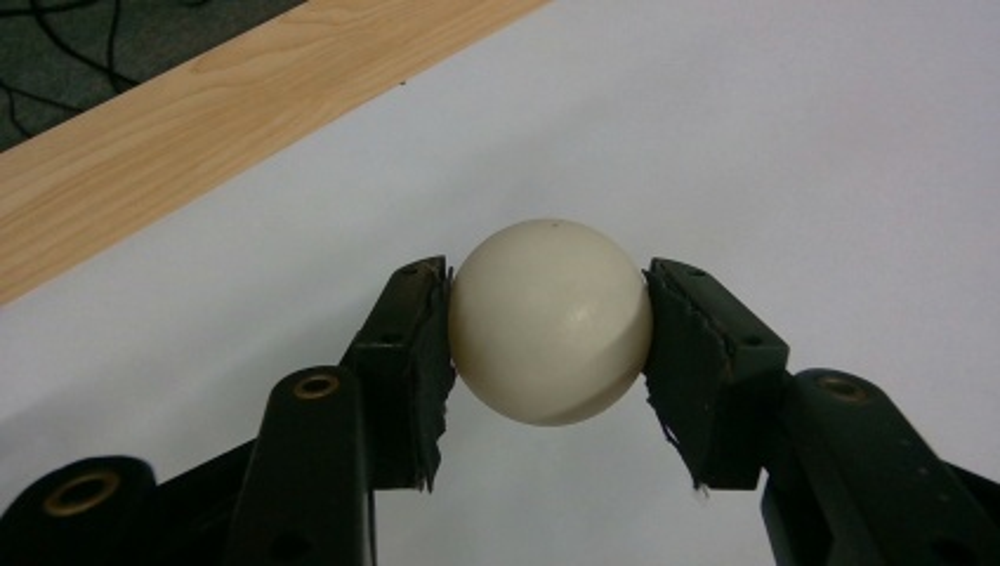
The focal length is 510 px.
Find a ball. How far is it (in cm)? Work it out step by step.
Pixel: (550, 312)
Edges: (550, 220), (550, 423)
Apparent size = 423 - 220 = 203 px
True size ≈ 3.5 cm
Distance from the camera = focal length * true size / apparent size = 510 * 3.5 / 203 = 8.8 cm
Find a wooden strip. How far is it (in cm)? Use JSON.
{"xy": [112, 170], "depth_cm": 25.6}
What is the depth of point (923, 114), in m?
0.246
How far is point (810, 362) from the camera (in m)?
0.206
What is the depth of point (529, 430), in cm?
19.6
